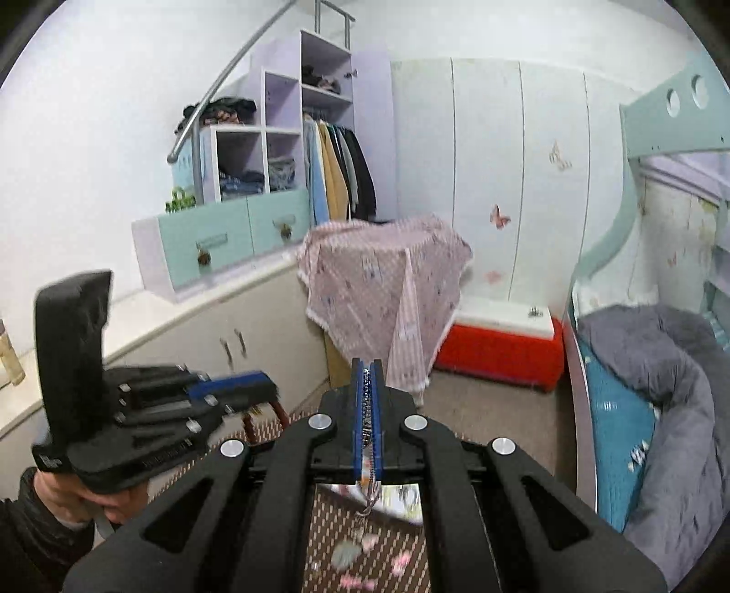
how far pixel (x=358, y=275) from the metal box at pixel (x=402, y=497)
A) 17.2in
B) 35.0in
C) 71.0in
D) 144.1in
B

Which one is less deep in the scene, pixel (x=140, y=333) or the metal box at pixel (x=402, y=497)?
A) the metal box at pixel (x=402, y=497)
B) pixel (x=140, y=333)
A

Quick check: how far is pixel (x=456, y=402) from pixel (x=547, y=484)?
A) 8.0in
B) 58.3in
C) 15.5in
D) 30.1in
B

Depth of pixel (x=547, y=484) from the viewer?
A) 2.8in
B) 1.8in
B

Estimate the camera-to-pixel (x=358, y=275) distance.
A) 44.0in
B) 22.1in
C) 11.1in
A

